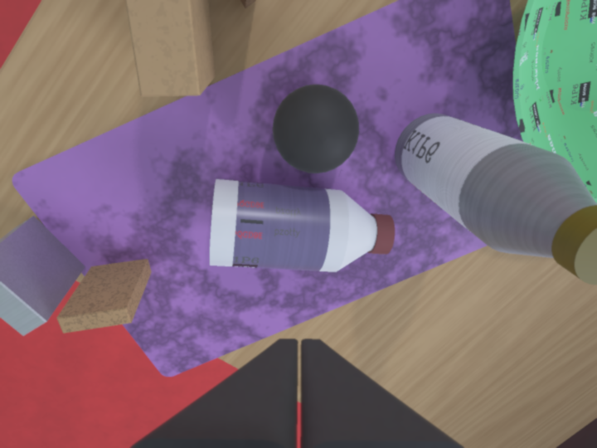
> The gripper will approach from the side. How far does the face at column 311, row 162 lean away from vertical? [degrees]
~53 degrees.
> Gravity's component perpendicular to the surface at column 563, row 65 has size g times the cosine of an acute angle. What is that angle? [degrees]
~0 degrees.
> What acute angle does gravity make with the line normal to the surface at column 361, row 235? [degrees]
~39 degrees.
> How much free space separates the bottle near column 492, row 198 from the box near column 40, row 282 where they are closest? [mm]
~254 mm.
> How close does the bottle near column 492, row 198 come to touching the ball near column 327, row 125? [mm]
~41 mm.
